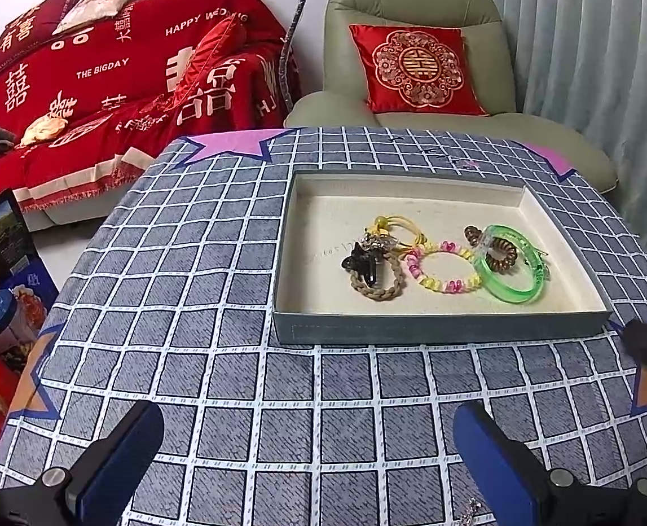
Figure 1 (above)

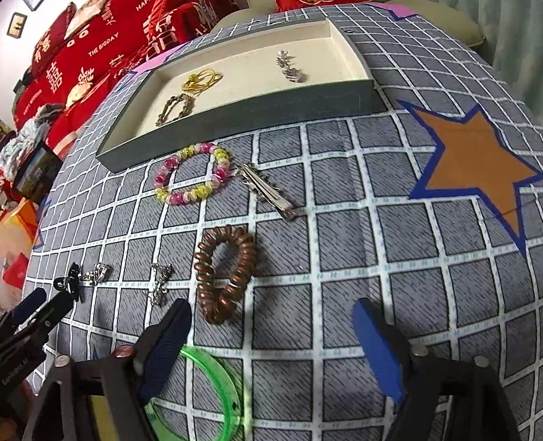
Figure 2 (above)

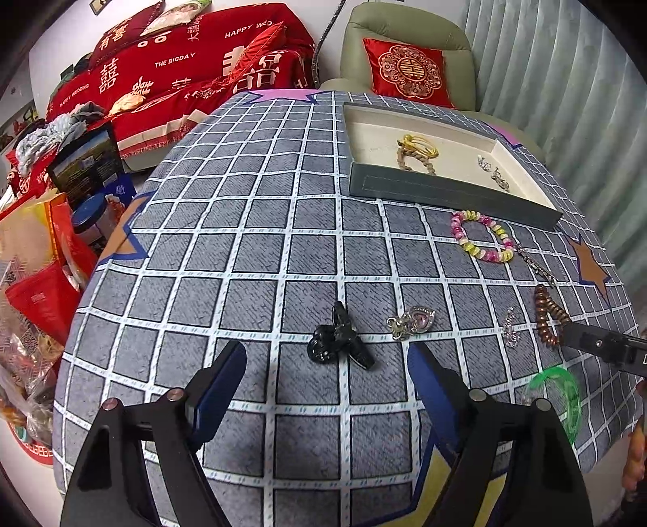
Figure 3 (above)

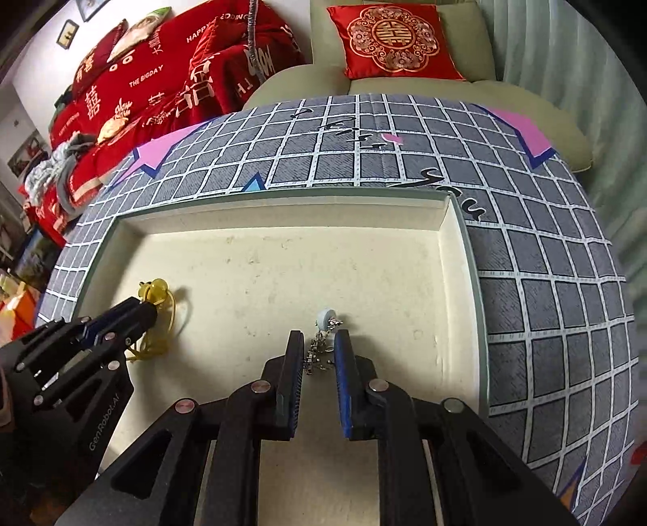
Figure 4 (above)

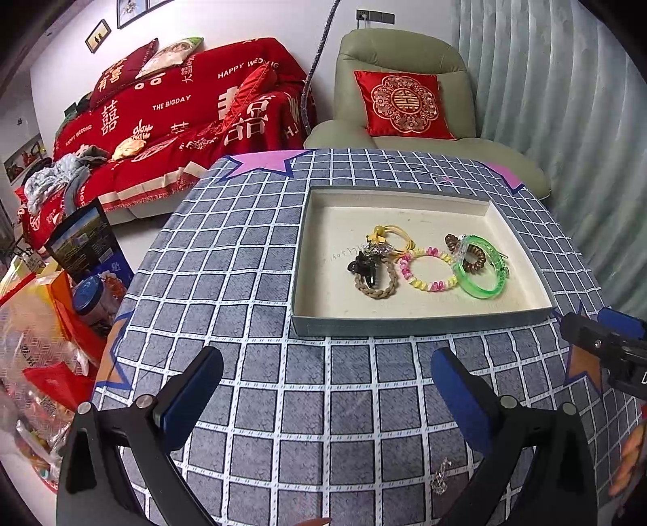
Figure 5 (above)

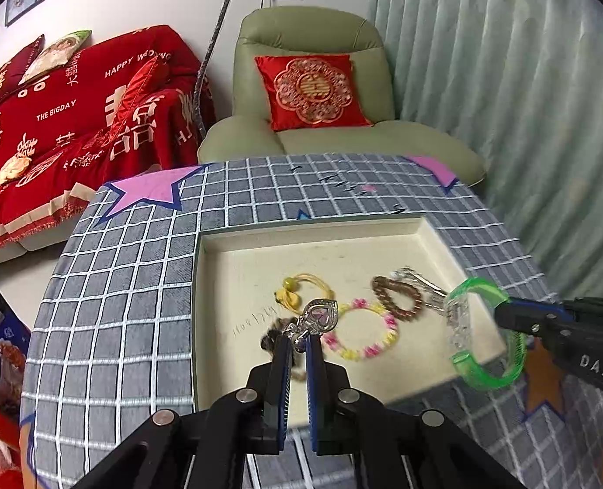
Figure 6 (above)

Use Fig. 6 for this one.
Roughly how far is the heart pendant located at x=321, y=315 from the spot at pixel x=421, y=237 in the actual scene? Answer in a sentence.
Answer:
The distance is about 271 mm.
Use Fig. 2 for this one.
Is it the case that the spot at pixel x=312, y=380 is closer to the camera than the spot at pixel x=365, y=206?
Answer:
Yes
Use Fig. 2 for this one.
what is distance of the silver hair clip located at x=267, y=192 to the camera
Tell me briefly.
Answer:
About 158 mm.
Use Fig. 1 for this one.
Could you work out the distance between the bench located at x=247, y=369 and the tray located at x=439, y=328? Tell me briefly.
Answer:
About 140 mm.
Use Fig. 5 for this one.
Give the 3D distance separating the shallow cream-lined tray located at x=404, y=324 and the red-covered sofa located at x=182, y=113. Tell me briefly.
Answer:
About 1738 mm apart.
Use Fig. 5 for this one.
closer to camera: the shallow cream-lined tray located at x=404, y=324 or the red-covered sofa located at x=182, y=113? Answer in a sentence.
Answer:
The shallow cream-lined tray is the nearer one.
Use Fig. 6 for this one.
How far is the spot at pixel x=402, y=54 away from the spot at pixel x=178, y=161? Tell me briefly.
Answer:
Somewhere around 1234 mm.
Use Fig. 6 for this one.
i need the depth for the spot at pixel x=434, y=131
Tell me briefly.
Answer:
955 mm.
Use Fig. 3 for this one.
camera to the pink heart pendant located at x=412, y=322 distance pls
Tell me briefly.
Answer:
152 mm or so.
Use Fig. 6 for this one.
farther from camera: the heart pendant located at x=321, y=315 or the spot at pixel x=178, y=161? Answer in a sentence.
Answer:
My answer is the spot at pixel x=178, y=161.
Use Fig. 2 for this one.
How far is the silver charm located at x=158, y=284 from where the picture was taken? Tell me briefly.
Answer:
156 mm, roughly.
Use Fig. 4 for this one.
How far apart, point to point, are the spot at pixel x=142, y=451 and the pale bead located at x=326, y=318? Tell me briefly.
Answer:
Approximately 107 mm.
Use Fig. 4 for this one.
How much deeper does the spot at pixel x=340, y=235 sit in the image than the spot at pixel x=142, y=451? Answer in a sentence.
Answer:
The gap is 126 mm.
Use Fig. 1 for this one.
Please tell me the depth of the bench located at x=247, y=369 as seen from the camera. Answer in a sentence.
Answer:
The bench located at x=247, y=369 sits about 234 mm away.
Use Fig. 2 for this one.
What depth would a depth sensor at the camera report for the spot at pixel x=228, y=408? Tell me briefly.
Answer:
Estimated at 95 mm.
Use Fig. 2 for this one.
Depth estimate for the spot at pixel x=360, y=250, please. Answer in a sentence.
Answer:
It's about 132 mm away.
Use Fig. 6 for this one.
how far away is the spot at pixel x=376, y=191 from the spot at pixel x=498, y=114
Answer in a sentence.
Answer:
It comes to 766 mm.
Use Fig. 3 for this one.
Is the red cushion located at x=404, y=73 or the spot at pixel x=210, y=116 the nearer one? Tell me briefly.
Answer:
the spot at pixel x=210, y=116
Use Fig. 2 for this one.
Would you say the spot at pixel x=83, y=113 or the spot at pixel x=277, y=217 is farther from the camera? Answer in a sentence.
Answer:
The spot at pixel x=83, y=113 is deeper.
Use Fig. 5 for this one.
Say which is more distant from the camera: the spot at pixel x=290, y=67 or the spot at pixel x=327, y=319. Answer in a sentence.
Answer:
The spot at pixel x=290, y=67 is more distant.
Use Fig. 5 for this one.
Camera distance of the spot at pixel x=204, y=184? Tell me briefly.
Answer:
431 mm or so.
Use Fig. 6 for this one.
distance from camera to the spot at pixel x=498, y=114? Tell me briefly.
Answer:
Roughly 711 mm.
